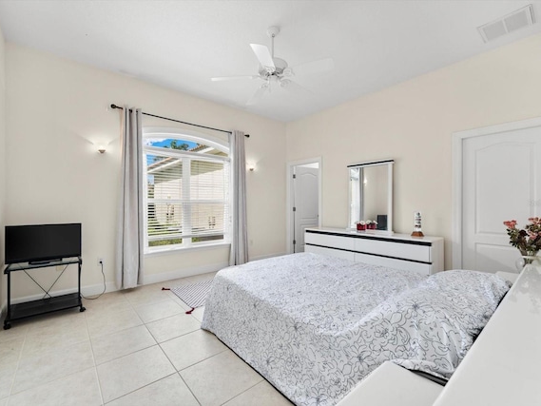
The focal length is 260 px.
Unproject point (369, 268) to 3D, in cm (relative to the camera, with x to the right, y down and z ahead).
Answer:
(96, 64, 259)

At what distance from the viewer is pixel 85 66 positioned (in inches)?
132

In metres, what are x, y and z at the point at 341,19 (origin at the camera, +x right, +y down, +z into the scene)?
(0.70, -1.83, 2.64)

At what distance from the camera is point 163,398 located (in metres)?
1.65

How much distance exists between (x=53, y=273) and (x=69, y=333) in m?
1.12

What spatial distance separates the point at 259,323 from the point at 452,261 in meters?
2.94

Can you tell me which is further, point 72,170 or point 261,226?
point 261,226

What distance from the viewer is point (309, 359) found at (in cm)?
152

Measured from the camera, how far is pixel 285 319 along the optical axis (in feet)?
5.53

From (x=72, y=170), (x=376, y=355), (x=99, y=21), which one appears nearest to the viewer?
(x=376, y=355)

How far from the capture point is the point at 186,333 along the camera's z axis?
246cm

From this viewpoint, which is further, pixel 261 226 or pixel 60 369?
pixel 261 226

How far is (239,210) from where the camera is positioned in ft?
15.7

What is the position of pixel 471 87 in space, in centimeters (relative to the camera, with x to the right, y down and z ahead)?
(250, -145, 338)

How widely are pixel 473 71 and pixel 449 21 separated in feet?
3.27

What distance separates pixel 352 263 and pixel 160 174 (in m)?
3.14

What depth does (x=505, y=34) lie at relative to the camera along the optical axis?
2.93 metres

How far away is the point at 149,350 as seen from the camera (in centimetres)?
217

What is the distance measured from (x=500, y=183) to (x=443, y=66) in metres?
1.67

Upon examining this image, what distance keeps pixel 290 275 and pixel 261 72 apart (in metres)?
2.08

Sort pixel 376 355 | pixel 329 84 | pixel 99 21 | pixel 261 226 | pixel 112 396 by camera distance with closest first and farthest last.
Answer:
pixel 376 355 < pixel 112 396 < pixel 99 21 < pixel 329 84 < pixel 261 226

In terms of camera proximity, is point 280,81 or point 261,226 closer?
point 280,81

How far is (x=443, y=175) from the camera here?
361 centimetres
